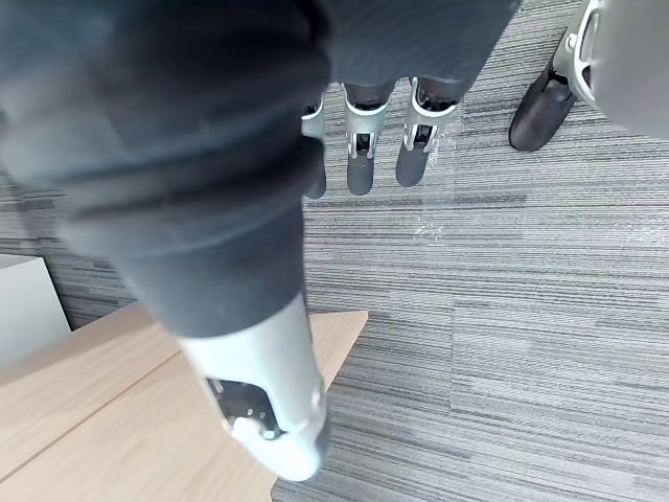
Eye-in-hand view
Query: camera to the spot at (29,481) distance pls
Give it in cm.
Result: Somewhere near 41.0 cm.
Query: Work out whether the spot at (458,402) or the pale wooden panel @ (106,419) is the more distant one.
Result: The spot at (458,402), I'd say.
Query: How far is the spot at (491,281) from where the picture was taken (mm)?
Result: 600 mm.
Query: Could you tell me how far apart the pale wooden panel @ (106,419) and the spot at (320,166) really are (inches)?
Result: It's about 24.6 in.
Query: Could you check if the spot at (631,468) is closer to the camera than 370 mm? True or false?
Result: false
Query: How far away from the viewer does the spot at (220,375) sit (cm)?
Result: It's about 5.7 cm away.
